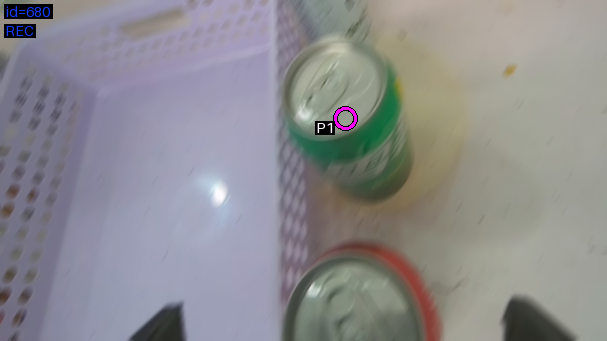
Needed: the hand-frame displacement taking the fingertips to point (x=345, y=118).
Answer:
right: 0cm, up: 2cm, forward: 9cm
